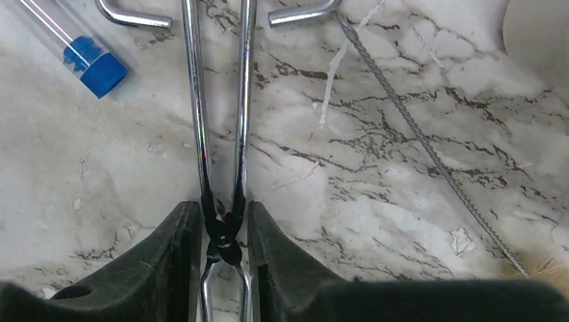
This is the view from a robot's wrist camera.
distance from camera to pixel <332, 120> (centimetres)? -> It's about 14 cm away.
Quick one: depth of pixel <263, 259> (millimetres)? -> The camera is 95 mm from pixel <263, 259>.
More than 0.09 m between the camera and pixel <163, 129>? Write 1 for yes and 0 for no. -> 1
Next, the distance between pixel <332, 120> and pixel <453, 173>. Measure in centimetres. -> Somewhere around 5 cm.
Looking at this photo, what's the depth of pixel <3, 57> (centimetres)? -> It's about 12 cm away.
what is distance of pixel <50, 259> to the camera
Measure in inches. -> That's 6 in.
